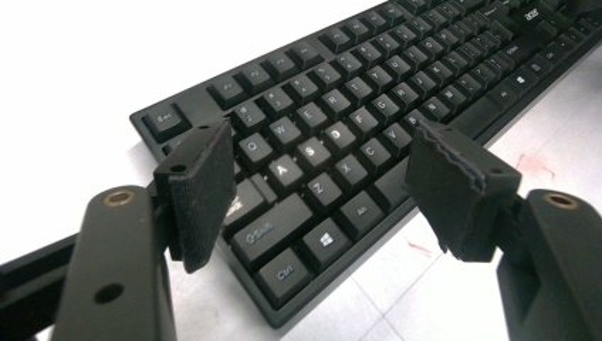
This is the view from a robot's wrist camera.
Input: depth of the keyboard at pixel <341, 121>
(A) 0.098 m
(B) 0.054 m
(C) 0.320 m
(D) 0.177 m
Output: D
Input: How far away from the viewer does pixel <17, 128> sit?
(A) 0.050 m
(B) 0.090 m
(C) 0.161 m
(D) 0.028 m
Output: C
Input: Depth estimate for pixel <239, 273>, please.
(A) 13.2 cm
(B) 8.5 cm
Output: A
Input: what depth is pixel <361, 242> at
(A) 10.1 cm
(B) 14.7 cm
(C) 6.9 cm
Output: B
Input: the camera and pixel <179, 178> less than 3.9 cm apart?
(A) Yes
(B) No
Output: B
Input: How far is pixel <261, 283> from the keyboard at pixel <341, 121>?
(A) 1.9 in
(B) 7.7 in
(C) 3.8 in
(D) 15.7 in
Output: C
